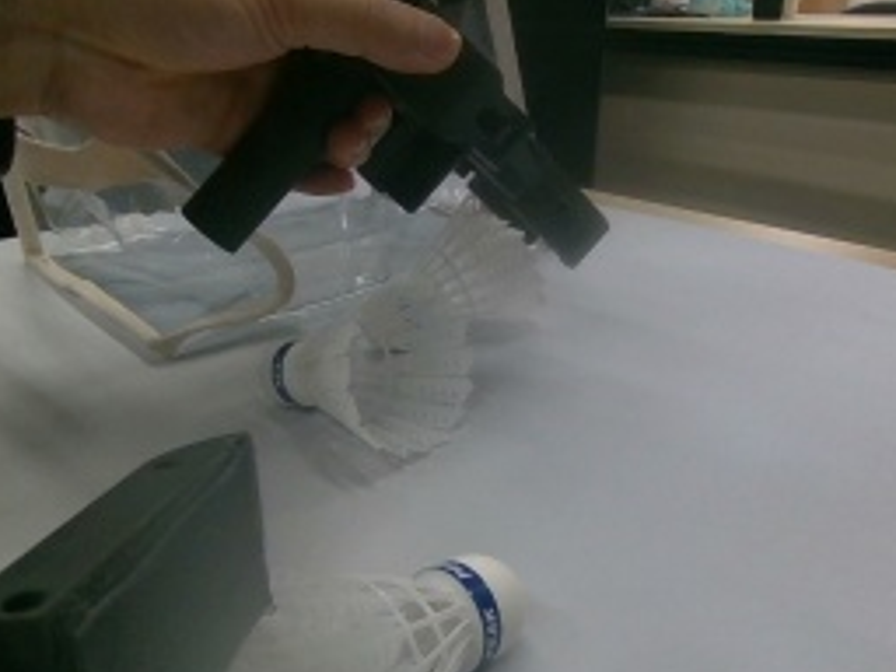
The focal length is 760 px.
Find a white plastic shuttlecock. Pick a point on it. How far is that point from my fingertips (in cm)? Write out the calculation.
Where the fingertips would meet: pixel (601, 456), depth ~ 11.2 cm
White plastic shuttlecock: pixel (379, 369), depth ~ 28.5 cm
Forward = object depth - fingertip depth = 28.5 - 11.2 = 17.3 cm
Right of the fingertips ~ -6.9 cm
Down from the fingertips ~ -2.2 cm
Straight-line distance = sqrt(forward**2 + right**2 + down**2) = sqrt(17.3**2 + (-6.9)**2 + (-2.2)**2) = 18.8 cm
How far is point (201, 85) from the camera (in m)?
0.26
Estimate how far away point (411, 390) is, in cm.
28.2
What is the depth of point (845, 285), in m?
0.41
